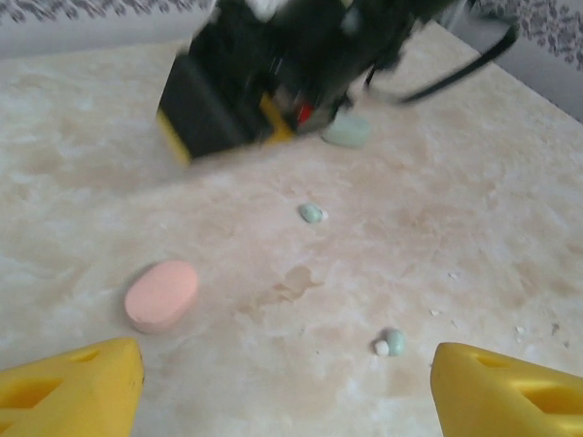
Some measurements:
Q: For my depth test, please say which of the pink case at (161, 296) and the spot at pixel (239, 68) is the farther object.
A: My answer is the pink case at (161, 296).
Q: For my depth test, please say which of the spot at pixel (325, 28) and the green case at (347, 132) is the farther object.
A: My answer is the green case at (347, 132).
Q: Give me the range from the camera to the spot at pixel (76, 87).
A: About 45.4 centimetres.
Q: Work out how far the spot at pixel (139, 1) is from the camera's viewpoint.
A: The spot at pixel (139, 1) sits about 51.2 centimetres away.
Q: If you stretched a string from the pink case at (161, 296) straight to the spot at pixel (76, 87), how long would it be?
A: Close to 32.0 centimetres.
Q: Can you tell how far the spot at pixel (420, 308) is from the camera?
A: That's 34.7 centimetres.
